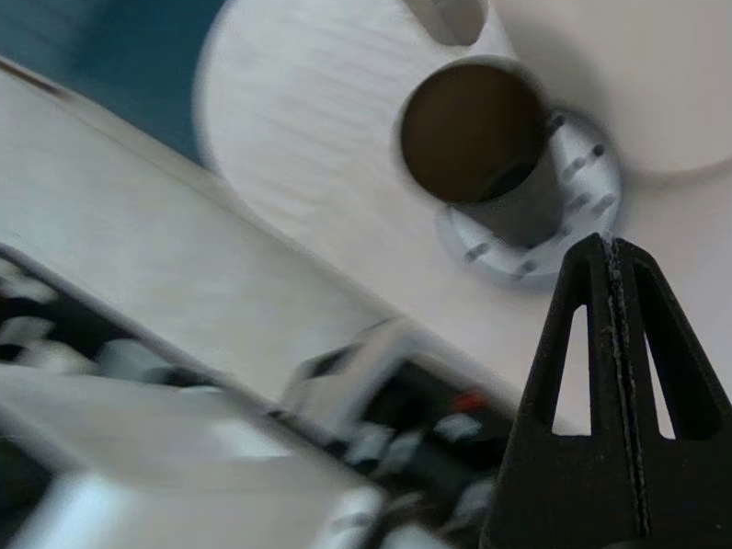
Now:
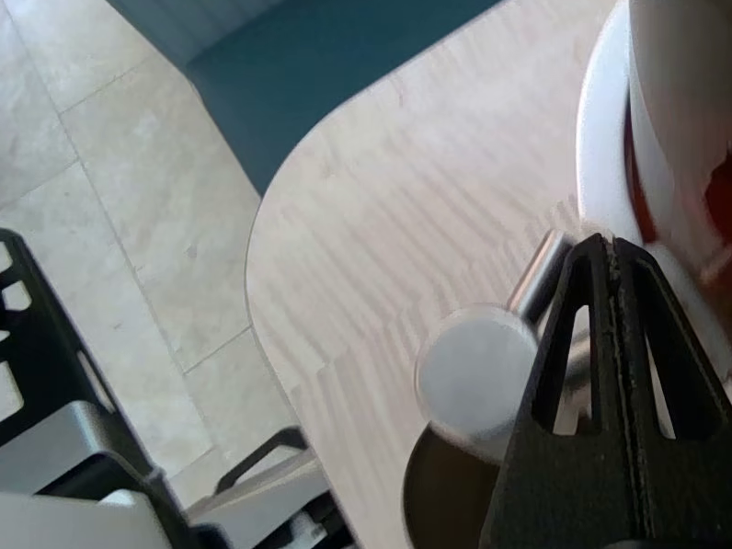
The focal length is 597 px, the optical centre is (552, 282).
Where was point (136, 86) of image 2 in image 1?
[15, 136]
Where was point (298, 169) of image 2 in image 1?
[219, 71]
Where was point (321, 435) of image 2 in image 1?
[339, 255]
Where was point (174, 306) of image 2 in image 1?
[160, 318]
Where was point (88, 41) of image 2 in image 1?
out of view
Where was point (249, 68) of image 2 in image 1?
[123, 52]
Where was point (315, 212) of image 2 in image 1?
[251, 99]
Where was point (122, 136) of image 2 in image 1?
[28, 188]
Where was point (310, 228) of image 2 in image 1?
[253, 113]
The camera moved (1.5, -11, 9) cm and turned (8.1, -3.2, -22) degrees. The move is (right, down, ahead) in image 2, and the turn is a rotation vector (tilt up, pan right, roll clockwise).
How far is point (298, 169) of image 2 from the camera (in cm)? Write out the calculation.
Match in image 1: (219, 71)
Lens distortion: small
With the camera's turn undone = (219, 71) rotated by (-8.1, 3.2, 22) degrees = (355, 70)
Disparity in y = 70 − 169 = -99 px
Pixels from centre = 70 − 282 = -212 px
Depth = (focal length × move down − pixels from centre × move ahead) / disparity = (597 × (-11) − (-212) × 9) / (-99) = (-6567 − (-1908)) / (-99) = -4659 / (-99) = 47.1 cm
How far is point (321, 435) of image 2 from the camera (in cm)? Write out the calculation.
Match in image 1: (339, 255)
Lens distortion: small
With the camera's turn undone = (339, 255) rotated by (-8.1, 3.2, 22) degrees = (385, 267)
Disparity in y = 267 − 435 = -168 px
Pixels from centre = 267 − 282 = -15 px
Depth = (focal length × move down − pixels from centre × move ahead) / disparity = (597 × (-11) − (-15) × 9) / (-168) = (-6567 − (-135)) / (-168) = -6432 / (-168) = 38.3 cm
